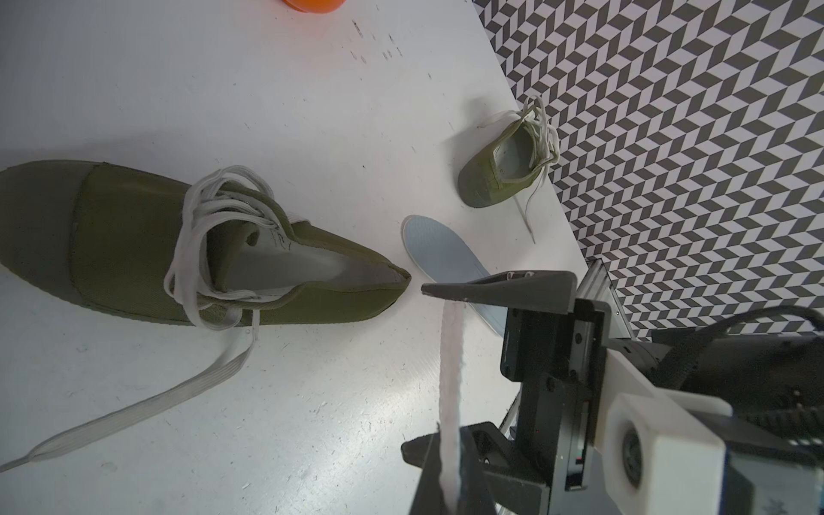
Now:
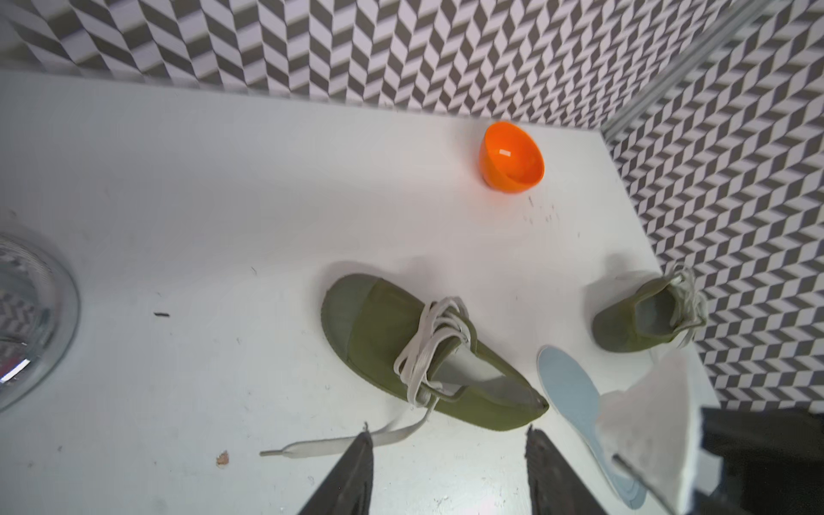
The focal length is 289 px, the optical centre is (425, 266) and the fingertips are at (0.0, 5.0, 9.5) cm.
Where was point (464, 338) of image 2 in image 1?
[266, 223]
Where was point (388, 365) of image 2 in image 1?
[159, 289]
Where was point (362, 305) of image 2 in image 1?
[72, 216]
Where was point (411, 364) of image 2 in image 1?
[180, 276]
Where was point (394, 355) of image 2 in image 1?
[162, 274]
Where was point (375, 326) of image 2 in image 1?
[115, 242]
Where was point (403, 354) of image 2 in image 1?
[172, 267]
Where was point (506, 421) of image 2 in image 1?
[371, 306]
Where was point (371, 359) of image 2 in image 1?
[130, 290]
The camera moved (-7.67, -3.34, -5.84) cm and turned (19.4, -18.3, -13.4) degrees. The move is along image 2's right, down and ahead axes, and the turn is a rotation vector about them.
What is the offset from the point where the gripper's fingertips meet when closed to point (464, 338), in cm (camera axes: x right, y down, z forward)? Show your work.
Same point in image 1: (266, 223)
Lens distortion: small
Without the rotation = (266, 223) rotated by (-19.4, 18.3, 13.4) degrees = (374, 299)
Shift in x = 374 - 464 = -90 px
Pixels from centre = 374 - 425 = -51 px
Depth = (focal length · move right - pixels from centre · move ahead) / shift = (289 · (-7.67) - (-51) · (-5.84)) / (-90) = (-2216.63 - 297.84) / (-90) = -2514.47 / (-90) = 27.9 cm
Right of the camera ≈ 3.7 cm
Down from the camera ≈ 6.6 cm
From the fingertips = (right, down, depth) - fingertips = (3.7, 6.6, 27.9) - (0.0, 5.0, 9.5) = (3.7, 1.6, 18.4) cm
If I closed now, would that point be between the fingertips? no
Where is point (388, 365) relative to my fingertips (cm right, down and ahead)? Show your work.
Same point in image 1: (159, 289)
Lens distortion: small
Without the rotation = (159, 289) rotated by (-19.4, 18.3, 13.4) degrees = (278, 333)
Shift in x = 278 - 388 = -110 px
Pixels from centre = 278 - 425 = -147 px
Depth = (focal length · move right - pixels from centre · move ahead) / shift = (289 · (-7.67) - (-147) · (-5.84)) / (-110) = (-2216.63 - 858.48) / (-110) = -3075.11 / (-110) = 28.0 cm
Right of the camera ≈ -3.6 cm
Down from the camera ≈ 8.9 cm
From the fingertips = (right, down, depth) - fingertips = (-3.6, 8.9, 28.0) - (0.0, 5.0, 9.5) = (-3.6, 3.9, 18.5) cm
If I closed now, would that point be between the fingertips? no
